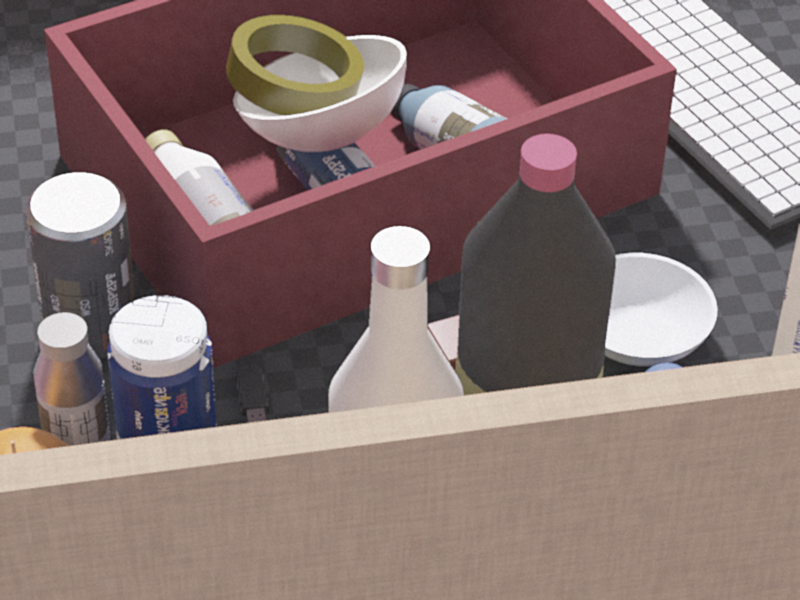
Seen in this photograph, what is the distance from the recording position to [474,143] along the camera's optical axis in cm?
143.4

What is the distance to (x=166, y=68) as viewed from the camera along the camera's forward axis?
158.4 cm

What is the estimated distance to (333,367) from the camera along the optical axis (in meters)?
1.444

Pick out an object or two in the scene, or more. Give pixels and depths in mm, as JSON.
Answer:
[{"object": "bowl", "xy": [657, 311], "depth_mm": 1484}, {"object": "jar", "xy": [160, 369], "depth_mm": 1259}]

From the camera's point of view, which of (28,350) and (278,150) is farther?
(278,150)

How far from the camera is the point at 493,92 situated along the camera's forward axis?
65.35 inches

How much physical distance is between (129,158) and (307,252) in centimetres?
14.2

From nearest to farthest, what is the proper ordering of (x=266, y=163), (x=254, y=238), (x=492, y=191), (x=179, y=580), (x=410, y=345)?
(x=179, y=580) < (x=410, y=345) < (x=254, y=238) < (x=492, y=191) < (x=266, y=163)

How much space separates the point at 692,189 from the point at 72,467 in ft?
2.720

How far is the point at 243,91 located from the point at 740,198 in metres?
0.381

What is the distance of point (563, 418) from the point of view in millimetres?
878

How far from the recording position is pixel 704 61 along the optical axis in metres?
1.671

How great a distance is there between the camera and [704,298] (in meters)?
1.463

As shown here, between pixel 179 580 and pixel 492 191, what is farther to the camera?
pixel 492 191

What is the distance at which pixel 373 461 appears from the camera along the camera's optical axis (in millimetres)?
874

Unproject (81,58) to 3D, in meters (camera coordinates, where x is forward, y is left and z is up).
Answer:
(1.492, 0.228, 0.173)

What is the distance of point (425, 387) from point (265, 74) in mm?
411

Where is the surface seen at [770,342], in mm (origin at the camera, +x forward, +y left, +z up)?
(1470, -262, -30)
